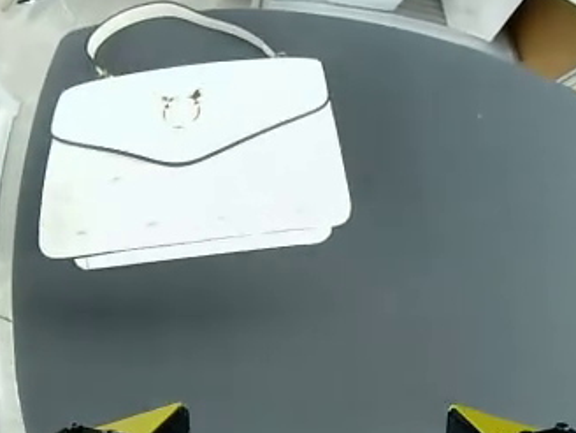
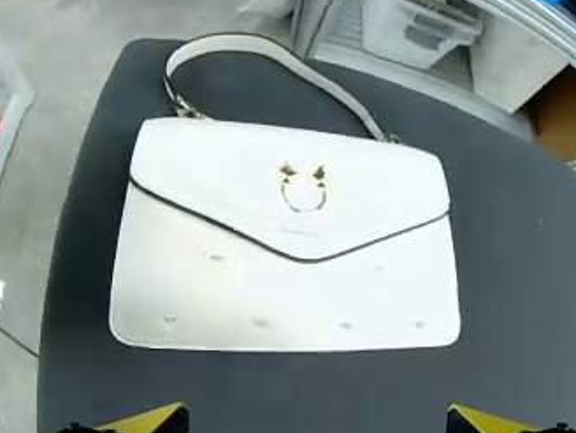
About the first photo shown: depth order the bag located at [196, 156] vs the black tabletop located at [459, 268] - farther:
the black tabletop
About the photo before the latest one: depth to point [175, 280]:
0.26 m
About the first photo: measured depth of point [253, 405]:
0.25 m
